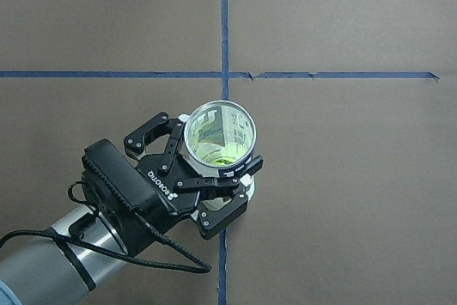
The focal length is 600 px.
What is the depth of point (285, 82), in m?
0.893
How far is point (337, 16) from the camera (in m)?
0.935
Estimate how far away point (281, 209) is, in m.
0.826
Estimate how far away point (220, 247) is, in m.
0.803
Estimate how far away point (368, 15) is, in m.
0.939
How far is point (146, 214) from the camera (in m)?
0.528
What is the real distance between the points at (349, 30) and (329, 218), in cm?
30.2
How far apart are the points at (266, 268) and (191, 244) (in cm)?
10.7
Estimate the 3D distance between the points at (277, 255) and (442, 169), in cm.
26.9
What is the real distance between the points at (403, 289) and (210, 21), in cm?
48.3
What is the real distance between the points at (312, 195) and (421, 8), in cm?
35.8
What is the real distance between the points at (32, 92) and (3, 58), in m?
0.071
